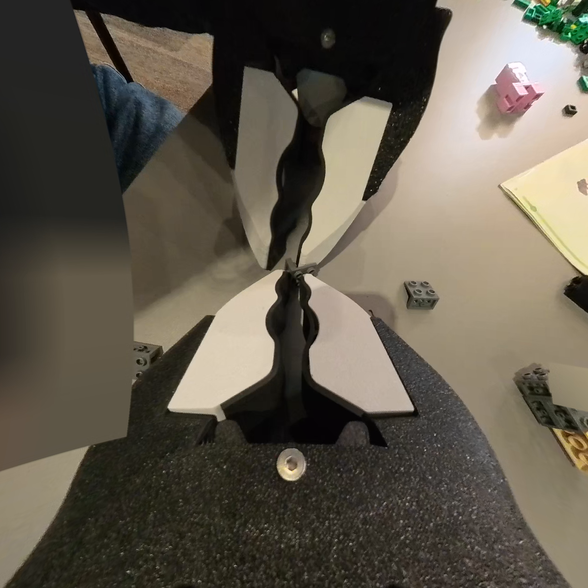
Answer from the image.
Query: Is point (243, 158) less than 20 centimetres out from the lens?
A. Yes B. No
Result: A
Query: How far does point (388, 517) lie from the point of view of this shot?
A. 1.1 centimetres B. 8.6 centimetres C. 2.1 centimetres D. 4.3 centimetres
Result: D
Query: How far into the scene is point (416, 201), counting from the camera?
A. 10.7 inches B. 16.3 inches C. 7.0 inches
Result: C
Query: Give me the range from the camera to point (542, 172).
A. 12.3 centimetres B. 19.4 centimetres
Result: B
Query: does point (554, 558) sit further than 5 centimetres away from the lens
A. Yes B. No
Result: A
